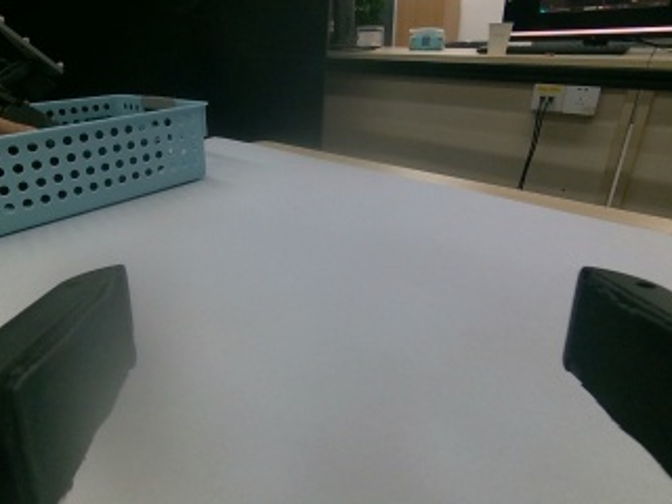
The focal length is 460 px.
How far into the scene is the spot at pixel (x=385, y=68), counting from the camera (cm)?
159.9
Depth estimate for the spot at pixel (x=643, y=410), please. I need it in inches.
3.0
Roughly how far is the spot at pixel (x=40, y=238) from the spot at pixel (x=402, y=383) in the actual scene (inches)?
13.0
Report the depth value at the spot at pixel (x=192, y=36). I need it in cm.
101.8
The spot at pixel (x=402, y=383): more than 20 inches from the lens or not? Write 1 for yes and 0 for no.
0
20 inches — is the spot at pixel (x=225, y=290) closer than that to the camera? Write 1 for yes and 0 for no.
1
